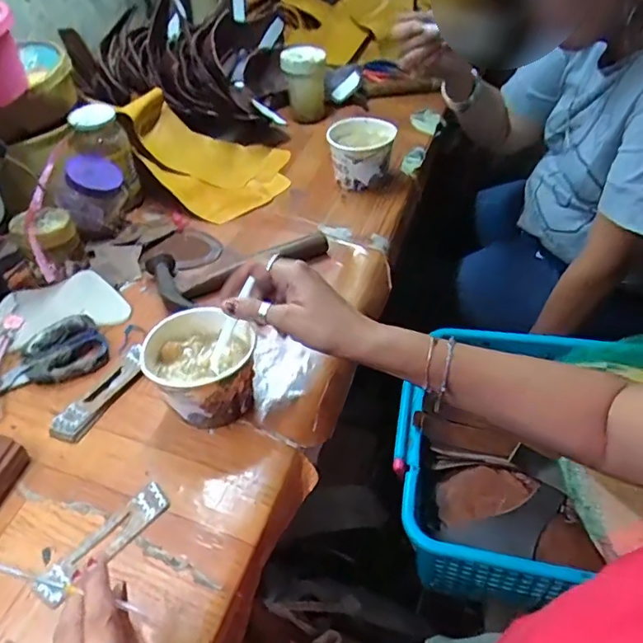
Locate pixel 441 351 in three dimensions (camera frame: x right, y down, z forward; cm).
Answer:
(9.9, 2.5, 44.3)

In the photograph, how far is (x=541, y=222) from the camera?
32.37 inches

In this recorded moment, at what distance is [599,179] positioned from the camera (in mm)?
686

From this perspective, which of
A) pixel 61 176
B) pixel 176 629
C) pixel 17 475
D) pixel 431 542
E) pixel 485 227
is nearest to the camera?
pixel 176 629

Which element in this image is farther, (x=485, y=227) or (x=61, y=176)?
(x=485, y=227)

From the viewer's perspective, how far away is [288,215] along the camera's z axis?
75.5 cm

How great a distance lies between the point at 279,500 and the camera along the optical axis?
46.2cm

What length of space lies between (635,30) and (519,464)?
0.51 m

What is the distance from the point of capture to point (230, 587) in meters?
0.40

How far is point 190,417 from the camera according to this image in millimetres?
494

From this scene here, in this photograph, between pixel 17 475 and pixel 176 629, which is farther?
pixel 17 475

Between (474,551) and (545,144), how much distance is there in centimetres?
65.4

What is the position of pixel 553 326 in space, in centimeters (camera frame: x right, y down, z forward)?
(34.7, 0.8, 80.6)

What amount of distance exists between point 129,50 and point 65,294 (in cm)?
48.4

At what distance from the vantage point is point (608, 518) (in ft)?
1.86

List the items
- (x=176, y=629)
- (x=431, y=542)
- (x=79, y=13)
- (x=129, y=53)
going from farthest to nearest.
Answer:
(x=79, y=13) → (x=129, y=53) → (x=431, y=542) → (x=176, y=629)

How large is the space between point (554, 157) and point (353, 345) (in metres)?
0.57

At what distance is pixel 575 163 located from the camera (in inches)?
28.61

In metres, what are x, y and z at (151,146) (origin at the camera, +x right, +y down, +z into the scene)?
(-0.256, -0.263, 0.810)

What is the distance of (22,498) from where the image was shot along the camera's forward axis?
1.519 feet

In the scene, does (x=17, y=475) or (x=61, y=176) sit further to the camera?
(x=61, y=176)

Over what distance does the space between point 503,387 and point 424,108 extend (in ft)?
2.35

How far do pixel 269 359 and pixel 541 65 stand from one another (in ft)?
1.86
